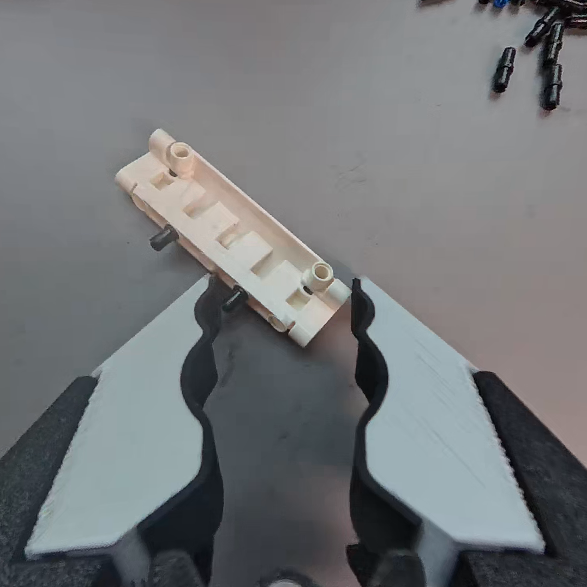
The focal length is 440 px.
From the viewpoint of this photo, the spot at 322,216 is 16 centimetres away.
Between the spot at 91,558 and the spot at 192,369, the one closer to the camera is the spot at 91,558.
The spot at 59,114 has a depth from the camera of 17 centimetres.
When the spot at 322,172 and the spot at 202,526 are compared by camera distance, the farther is the spot at 322,172.
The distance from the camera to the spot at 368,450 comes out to 7 centimetres.
